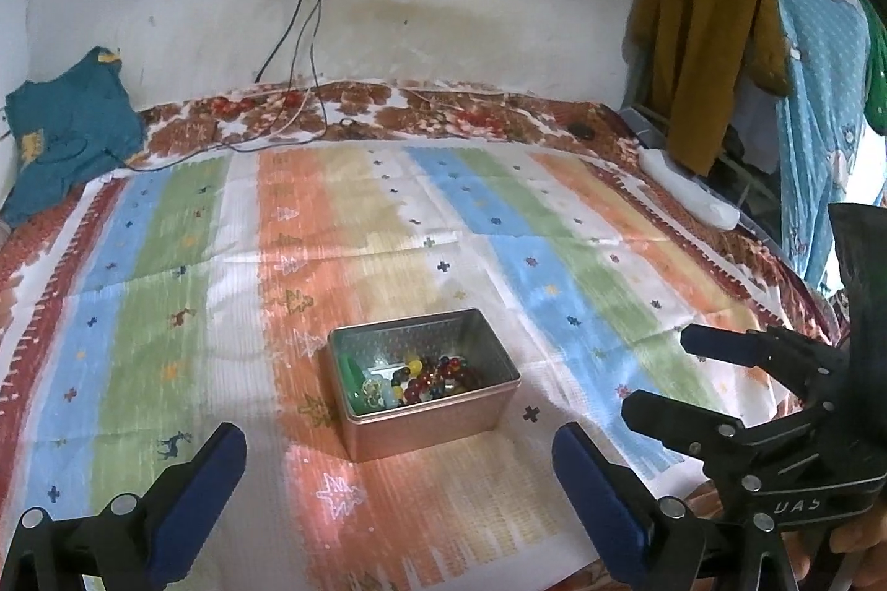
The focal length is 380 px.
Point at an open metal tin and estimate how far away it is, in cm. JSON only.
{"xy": [428, 416], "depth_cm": 27.9}
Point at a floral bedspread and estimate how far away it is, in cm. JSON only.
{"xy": [453, 112], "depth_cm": 96.3}
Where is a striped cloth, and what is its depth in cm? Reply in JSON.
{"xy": [143, 310], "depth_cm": 38.2}
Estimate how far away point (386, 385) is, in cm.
35.4
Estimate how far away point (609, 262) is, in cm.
57.2
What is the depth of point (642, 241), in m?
0.652
